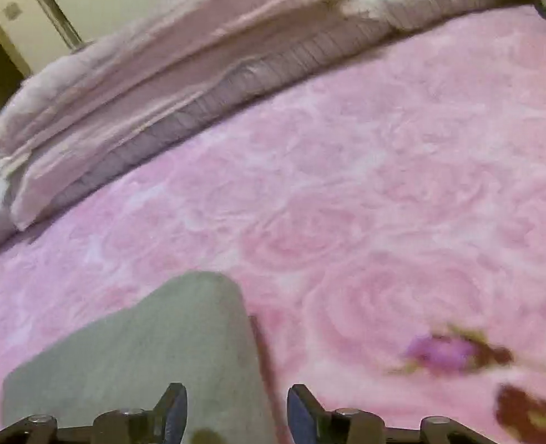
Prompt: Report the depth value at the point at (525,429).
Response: The depth is 14.0 centimetres.

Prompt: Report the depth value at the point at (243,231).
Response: The depth is 39.9 centimetres.

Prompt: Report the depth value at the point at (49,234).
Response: The depth is 70.5 centimetres.

